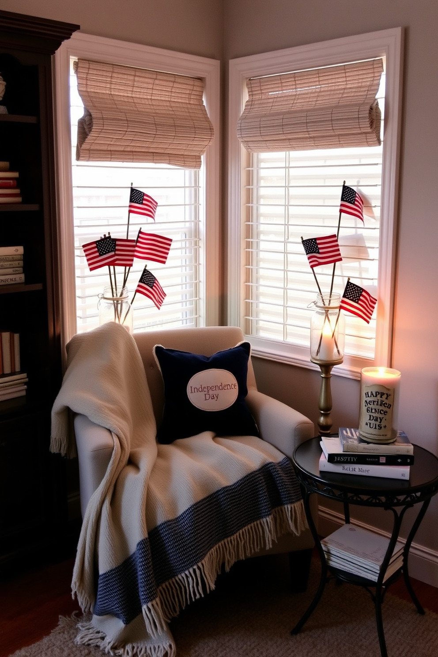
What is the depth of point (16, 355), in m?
2.56
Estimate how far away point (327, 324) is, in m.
2.68
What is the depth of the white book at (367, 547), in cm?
226.4
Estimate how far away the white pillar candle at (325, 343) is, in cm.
266.0
